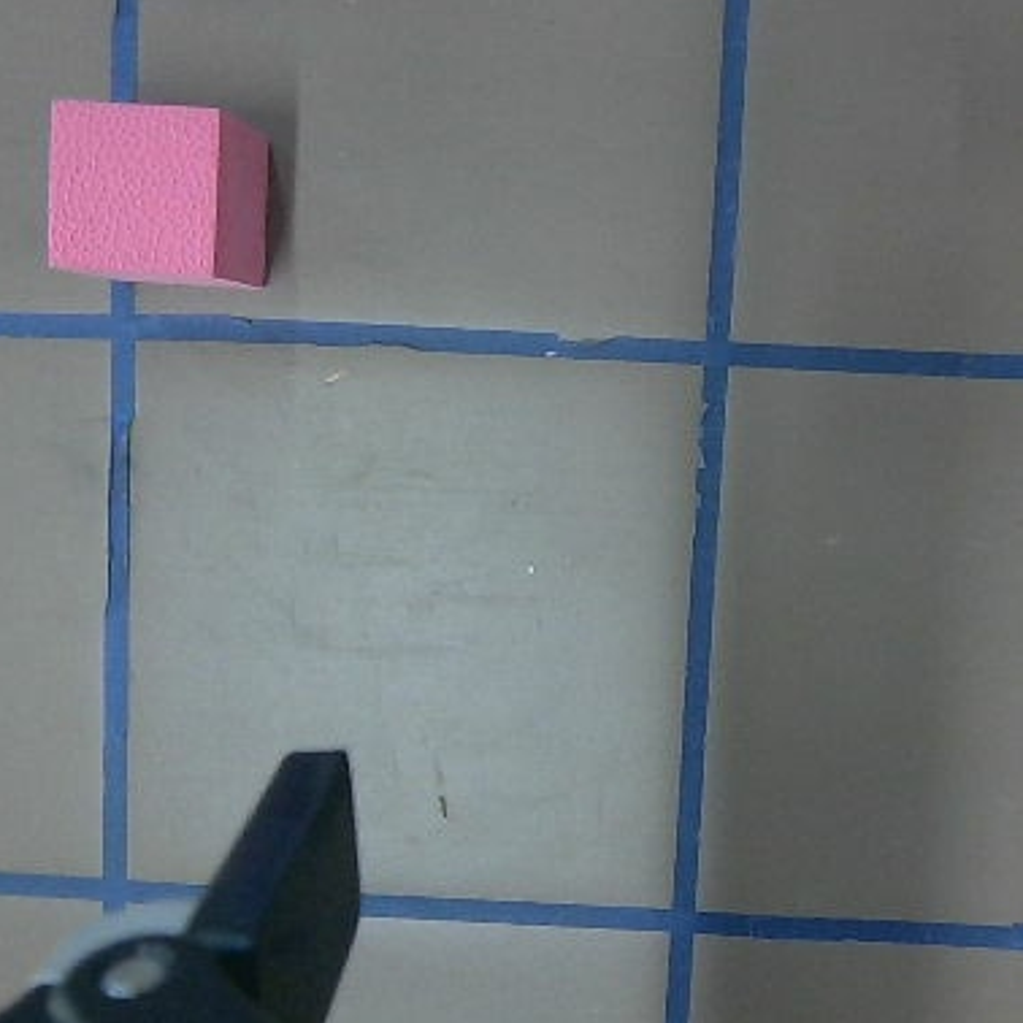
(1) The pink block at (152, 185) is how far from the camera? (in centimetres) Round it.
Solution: 45 centimeters
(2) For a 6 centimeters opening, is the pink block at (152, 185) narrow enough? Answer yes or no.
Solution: no
